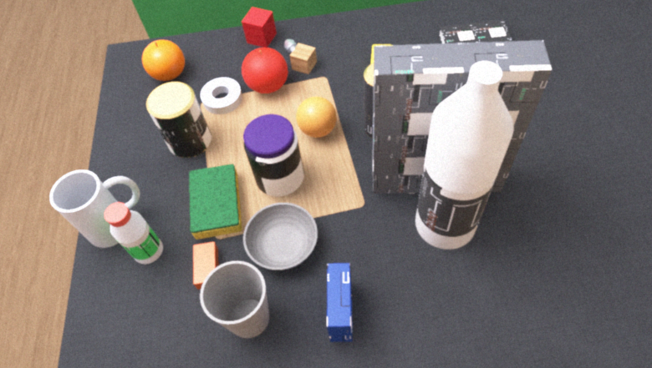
- Is the spot at x=319, y=234 in excess of 200 cm from the lens? Reply YES or NO.
- NO
- What's the depth to the cup @ x=236, y=299? A rough figure will do. Tell me briefly.
- Maybe 70 cm.
- Which is the more distant of the spot at x=331, y=122 and the mug @ x=92, y=213? Answer in a sentence.
- I'd go with the spot at x=331, y=122.
- is the bottle @ x=133, y=233 more distant from the lens than the spot at x=541, y=141
Reply YES or NO.
- NO
- Determine the distance from the bottle @ x=133, y=233 to the mug @ x=92, y=213. A rough figure will do. Tell me briefly.
- Best guess: 7 cm.
- For the log: distance between the spot at x=403, y=128 and the cup @ x=236, y=299? A rough figure will do. Tell me briefly.
- Around 32 cm.
- Need depth of the spot at x=403, y=128 from the camera. A rough figure will do. Tell me briefly.
- Close to 65 cm.
- How much distance separates the camera from the block @ x=204, y=261? A rough figure will do. Answer in a sentence.
- I'd say 73 cm.
